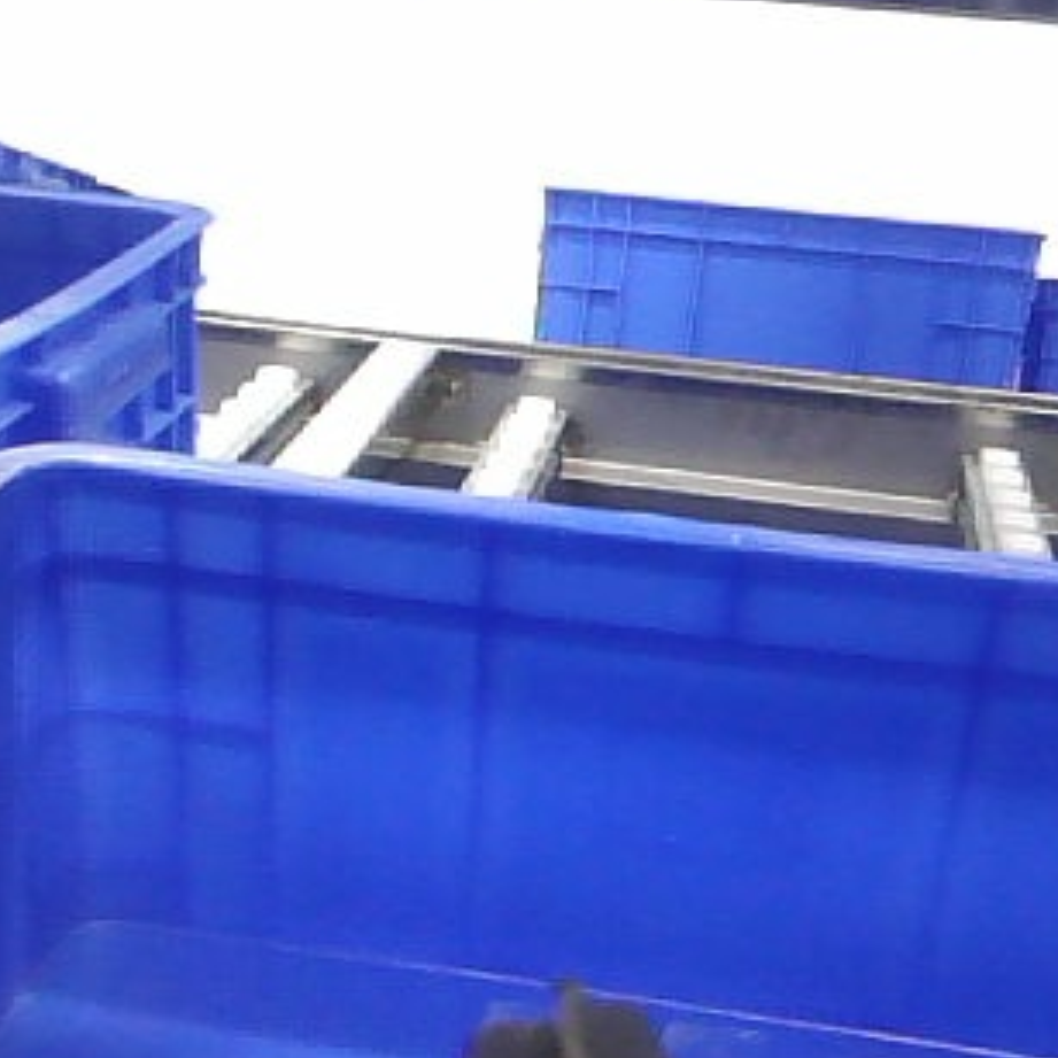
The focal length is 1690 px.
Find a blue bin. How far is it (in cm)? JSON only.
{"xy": [680, 277], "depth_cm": 146.0}
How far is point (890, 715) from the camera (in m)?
0.474
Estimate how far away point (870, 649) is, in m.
0.466
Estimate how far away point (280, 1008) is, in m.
0.519
